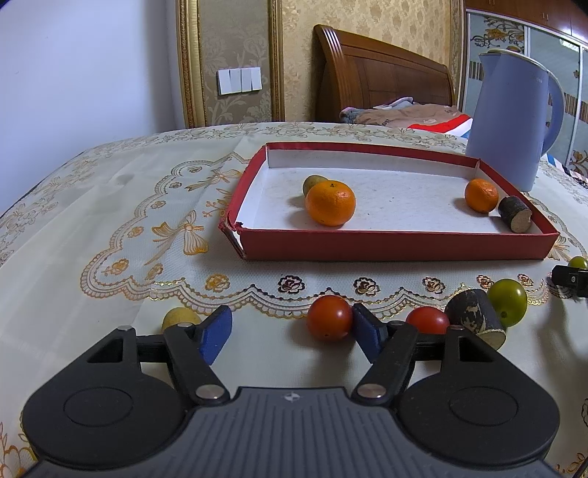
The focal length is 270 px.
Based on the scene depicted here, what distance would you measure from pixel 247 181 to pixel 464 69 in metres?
3.654

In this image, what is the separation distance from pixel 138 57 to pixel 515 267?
1056 mm

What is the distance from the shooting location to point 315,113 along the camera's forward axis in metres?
1.216

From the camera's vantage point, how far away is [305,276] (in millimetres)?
201

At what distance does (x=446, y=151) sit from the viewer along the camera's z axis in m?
0.469

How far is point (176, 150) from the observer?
46.1 centimetres

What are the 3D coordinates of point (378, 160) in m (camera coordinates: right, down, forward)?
(0.118, -0.114, 0.348)

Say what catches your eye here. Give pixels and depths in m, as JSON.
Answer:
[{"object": "red tomato", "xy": [329, 317], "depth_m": 0.143}]

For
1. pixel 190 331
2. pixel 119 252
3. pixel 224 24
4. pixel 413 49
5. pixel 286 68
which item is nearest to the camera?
pixel 190 331

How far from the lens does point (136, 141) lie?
0.566 m

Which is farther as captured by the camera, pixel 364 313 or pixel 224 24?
pixel 224 24

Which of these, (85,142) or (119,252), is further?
(85,142)

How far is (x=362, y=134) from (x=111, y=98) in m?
0.772

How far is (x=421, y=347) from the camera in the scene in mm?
89

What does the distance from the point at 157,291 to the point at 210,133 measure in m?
0.464

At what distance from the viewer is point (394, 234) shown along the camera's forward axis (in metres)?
0.186

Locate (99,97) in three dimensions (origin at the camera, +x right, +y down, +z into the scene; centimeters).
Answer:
(-60.2, -46.0, 61.3)

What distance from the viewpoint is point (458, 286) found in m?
0.186
